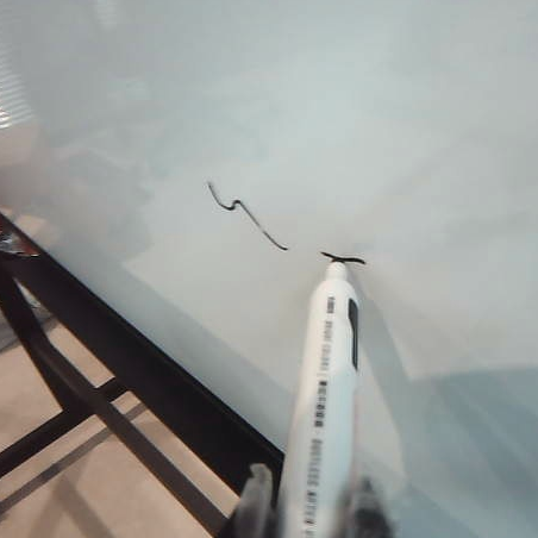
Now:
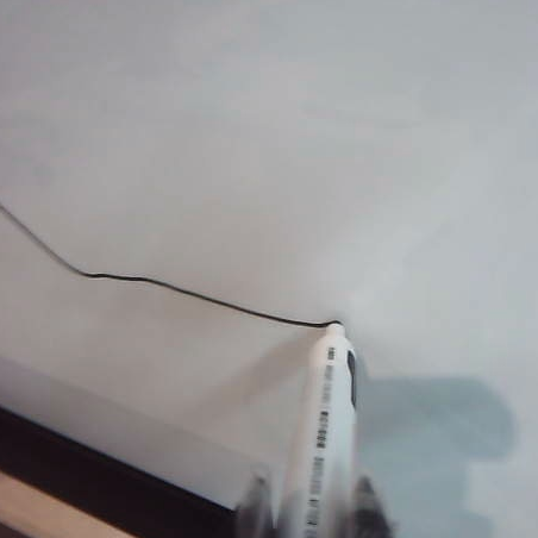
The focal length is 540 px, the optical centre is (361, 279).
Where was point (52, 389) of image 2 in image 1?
hidden
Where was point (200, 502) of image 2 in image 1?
out of view
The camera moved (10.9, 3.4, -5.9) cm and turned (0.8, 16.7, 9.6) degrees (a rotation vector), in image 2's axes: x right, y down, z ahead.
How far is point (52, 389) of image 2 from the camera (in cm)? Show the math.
In image 1: hidden, so can't triangulate
Depth ≈ 32.4 cm
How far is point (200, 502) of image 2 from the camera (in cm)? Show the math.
In image 1: out of view, so can't triangulate
Depth ≈ 34.9 cm
